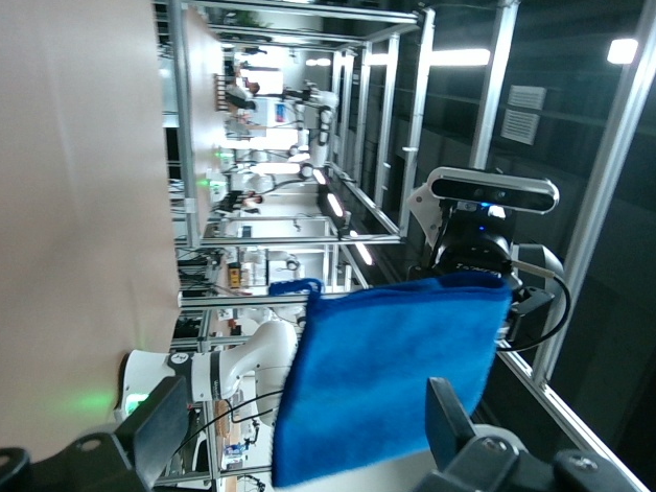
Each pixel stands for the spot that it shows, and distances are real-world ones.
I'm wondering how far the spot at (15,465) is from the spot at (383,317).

roughly 18.0 centimetres

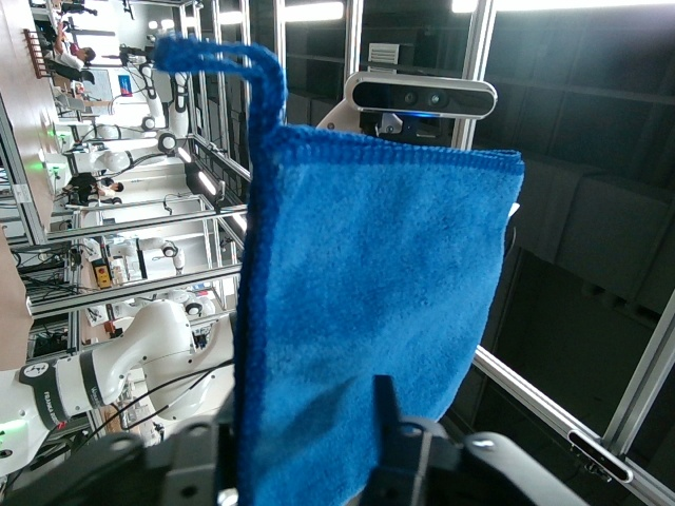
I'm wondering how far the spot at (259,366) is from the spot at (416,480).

roughly 4.9 centimetres

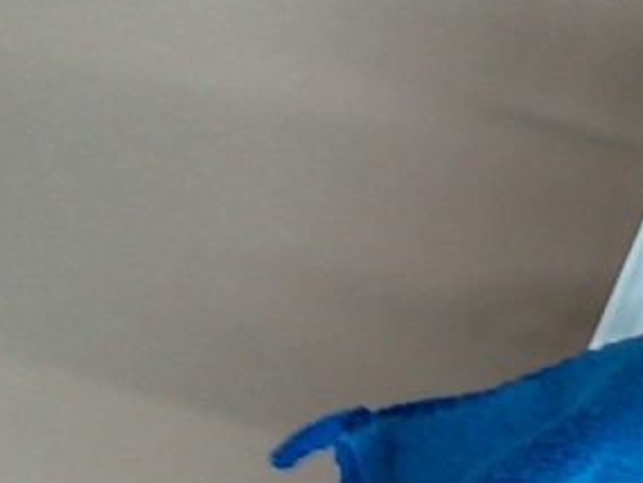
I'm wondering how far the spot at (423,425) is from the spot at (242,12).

roughly 18.9 centimetres

